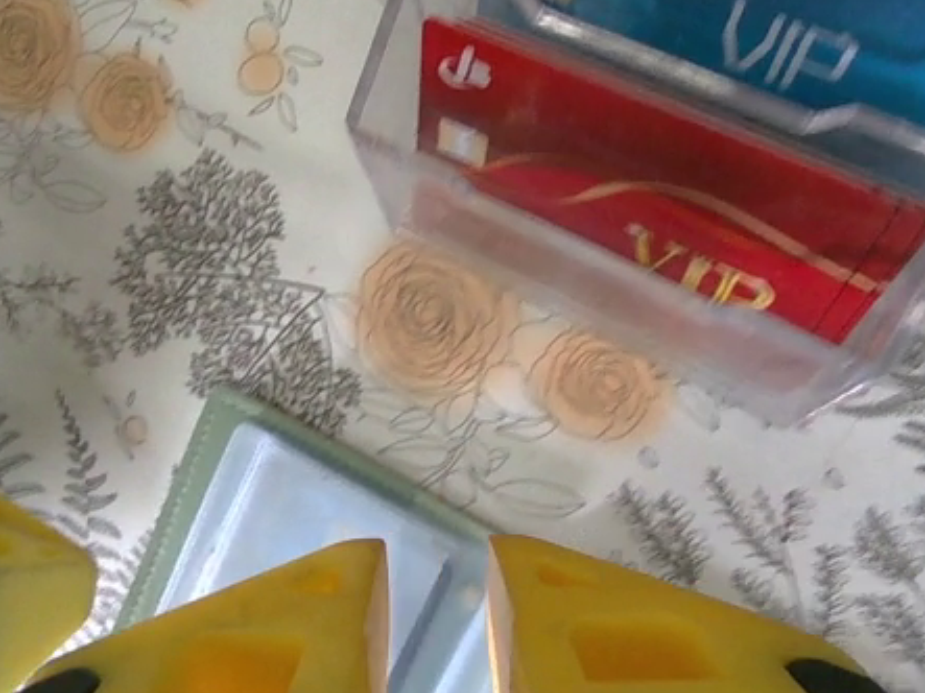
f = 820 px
> How far is the blue credit card at (813, 1) displaced sideways from the gripper fingers? Give it in centimeters.
Right: 6.0 centimeters
> How far is the red credit card at (698, 199) displaced sideways from the gripper fingers? Give it in centimeters.
Right: 4.7 centimeters
> Compute the depth of the red credit card at (698, 199) in camera coordinates. Give it in centimeters.
14.3 centimeters
> how far till the fingertips are even with the blue credit card at (813, 1)
Give it in centimeters.
6.3 centimeters
> you need to point at the red credit card at (698, 199) - up or down in your camera picture?
Up
> Looking at the wrist camera feed, what's the up/down separation between the blue credit card at (813, 1) and the gripper's pointing line? Give it in centimeters.
Up: 5.6 centimeters
